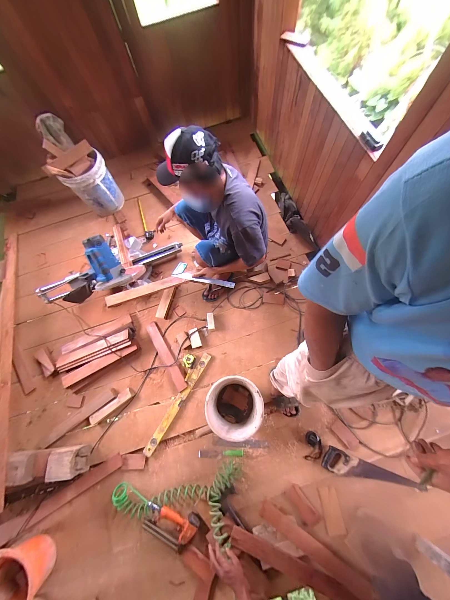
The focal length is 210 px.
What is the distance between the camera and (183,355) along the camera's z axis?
1302 mm

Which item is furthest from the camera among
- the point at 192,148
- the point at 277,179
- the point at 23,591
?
the point at 277,179

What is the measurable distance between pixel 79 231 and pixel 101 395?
116.3 cm

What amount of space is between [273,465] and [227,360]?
57.7cm

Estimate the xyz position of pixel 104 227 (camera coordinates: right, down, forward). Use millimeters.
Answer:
(-901, -544, 1599)

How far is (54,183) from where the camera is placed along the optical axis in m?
1.549

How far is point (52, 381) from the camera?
1265mm

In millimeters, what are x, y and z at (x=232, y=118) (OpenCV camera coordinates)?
(63, -1486, 1755)

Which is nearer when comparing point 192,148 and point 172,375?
point 192,148

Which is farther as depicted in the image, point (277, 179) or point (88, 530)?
point (277, 179)

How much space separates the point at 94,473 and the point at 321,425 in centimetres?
123.1

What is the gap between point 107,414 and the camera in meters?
1.212

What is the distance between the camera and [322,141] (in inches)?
43.94

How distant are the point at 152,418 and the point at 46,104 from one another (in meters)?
1.888

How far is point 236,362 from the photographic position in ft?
4.221

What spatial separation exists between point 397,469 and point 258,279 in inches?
46.81

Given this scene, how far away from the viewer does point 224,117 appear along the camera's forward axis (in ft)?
5.545

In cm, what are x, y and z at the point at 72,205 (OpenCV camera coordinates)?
(-115.4, -71.8, 162.1)

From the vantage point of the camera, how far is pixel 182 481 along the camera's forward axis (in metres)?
1.117

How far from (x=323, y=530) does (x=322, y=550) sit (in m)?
0.068

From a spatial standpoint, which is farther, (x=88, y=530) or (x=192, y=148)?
(x=88, y=530)

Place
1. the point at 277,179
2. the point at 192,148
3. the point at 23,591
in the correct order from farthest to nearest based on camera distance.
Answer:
the point at 277,179 → the point at 23,591 → the point at 192,148

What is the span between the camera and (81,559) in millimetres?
1034
